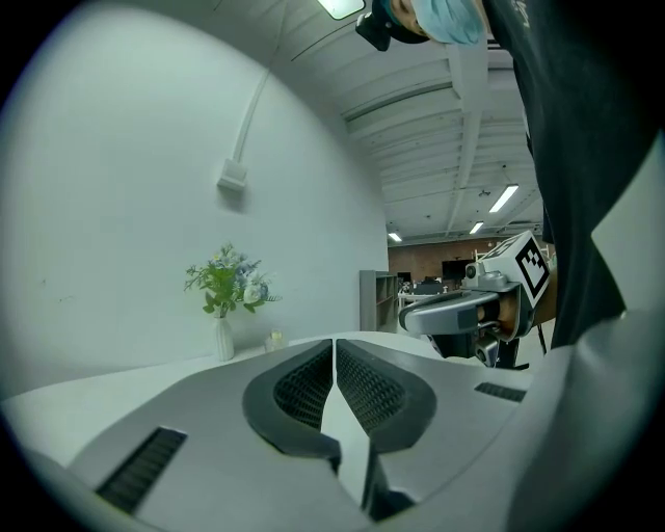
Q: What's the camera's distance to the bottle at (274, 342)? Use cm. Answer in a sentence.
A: The bottle at (274, 342) lies at roughly 37.8 centimeters from the camera.
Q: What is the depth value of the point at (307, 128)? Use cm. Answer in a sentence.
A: The depth of the point at (307, 128) is 82.1 centimeters.
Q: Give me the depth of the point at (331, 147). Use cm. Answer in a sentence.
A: From the lens, the point at (331, 147) is about 107.8 centimeters away.
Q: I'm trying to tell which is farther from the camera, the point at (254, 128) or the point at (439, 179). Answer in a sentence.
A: Of the point at (254, 128) and the point at (439, 179), the camera is farther from the point at (439, 179).
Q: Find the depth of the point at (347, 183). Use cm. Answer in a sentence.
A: Relative to the camera, the point at (347, 183) sits at a depth of 125.4 centimeters.
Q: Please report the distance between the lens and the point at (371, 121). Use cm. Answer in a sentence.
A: Looking through the camera, the point at (371, 121) is about 127.1 centimeters away.
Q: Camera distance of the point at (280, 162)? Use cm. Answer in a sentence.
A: Along the camera's viewing axis, the point at (280, 162) is 65.2 centimeters out.
